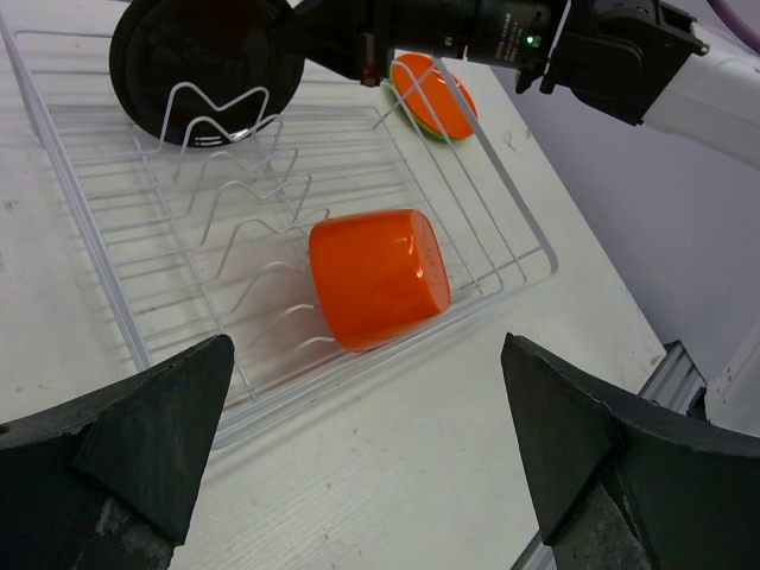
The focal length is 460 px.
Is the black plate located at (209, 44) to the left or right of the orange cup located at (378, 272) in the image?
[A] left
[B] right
[A]
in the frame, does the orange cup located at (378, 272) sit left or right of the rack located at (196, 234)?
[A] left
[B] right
[B]
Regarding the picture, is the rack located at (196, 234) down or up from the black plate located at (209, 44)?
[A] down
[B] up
[A]
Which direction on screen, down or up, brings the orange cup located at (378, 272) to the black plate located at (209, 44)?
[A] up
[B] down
[A]
